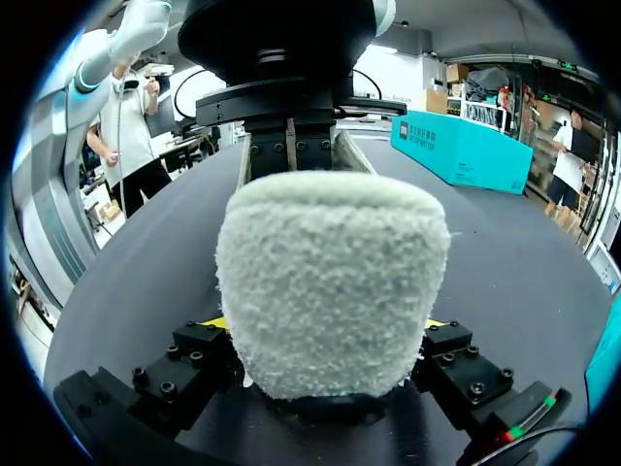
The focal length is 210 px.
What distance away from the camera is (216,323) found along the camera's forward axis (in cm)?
7.9

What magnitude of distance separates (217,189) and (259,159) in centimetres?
28.4

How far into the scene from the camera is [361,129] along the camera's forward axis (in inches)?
43.12

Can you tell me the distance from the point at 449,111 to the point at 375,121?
10.258 ft

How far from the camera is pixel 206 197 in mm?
314

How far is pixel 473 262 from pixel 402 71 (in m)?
4.57

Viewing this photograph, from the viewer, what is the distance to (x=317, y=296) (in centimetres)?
4.9

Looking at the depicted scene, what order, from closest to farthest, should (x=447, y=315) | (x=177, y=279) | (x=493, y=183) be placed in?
(x=447, y=315)
(x=177, y=279)
(x=493, y=183)

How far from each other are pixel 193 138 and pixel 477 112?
13.538ft

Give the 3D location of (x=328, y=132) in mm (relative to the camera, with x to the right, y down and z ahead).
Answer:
(3, -60, 104)

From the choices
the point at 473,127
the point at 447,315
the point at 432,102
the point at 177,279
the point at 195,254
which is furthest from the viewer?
the point at 432,102

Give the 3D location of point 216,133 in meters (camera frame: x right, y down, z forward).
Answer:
(-1.333, -1.317, 2.042)

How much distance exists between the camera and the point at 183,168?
3.38m

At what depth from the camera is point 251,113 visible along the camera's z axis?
0.09m

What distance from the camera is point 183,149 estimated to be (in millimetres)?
1300

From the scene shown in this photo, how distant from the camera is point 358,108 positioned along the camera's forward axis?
0.342ft

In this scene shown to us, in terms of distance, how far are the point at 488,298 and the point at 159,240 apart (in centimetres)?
38.9

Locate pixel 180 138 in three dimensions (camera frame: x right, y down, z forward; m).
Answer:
(-3.308, -2.335, 3.438)

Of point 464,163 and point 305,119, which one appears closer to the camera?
point 305,119

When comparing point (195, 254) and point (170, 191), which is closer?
point (195, 254)

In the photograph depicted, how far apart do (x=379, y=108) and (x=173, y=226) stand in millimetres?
298

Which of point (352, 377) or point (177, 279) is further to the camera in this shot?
point (177, 279)

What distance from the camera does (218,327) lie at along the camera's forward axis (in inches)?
2.86
